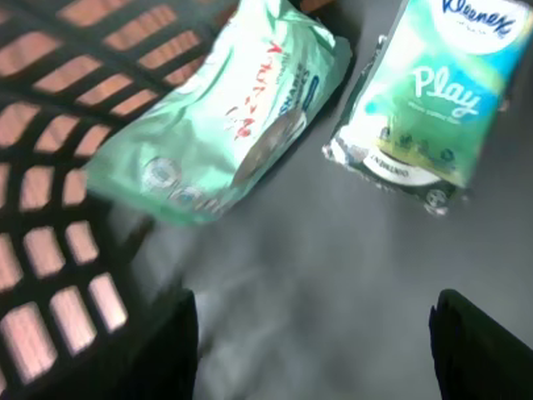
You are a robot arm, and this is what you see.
* **the teal packet at pixel x=183, y=162 left/right of gripper:** Left.
* **jaw tips to the teal packet at pixel x=183, y=162 forward along the tool axis:** 8.8 cm.
